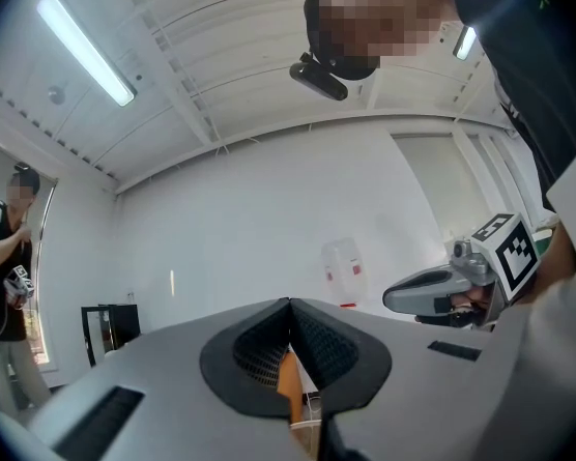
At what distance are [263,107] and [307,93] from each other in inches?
20.71

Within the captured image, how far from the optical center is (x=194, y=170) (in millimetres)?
1807

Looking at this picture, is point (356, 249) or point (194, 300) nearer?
point (356, 249)

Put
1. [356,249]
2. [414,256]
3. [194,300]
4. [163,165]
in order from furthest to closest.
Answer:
[163,165] > [194,300] > [414,256] > [356,249]

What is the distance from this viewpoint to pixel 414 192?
1393mm

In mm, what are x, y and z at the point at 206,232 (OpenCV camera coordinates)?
(-863, 25, 1550)

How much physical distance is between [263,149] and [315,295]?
5.546 feet

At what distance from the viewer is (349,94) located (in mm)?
1471

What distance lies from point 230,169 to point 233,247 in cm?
93.8

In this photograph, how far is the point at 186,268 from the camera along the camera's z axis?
4.843 feet

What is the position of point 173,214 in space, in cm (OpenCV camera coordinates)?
(-141.2, -18.6, 167.2)

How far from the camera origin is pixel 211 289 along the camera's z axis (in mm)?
1392

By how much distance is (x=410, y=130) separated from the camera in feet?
5.736

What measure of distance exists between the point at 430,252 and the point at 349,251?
0.973 m

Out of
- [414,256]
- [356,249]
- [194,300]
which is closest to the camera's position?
[356,249]

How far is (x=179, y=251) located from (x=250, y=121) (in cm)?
172.4

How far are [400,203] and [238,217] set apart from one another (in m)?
1.664

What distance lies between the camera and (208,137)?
155.2 centimetres

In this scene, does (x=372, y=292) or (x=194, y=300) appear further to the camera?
(x=194, y=300)

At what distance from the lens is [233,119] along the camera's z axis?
5.181 ft

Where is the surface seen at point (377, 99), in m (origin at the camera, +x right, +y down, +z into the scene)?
(1.161, -1.682, 1.488)

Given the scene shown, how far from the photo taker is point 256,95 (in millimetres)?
1356

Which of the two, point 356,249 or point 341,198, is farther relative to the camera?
point 341,198
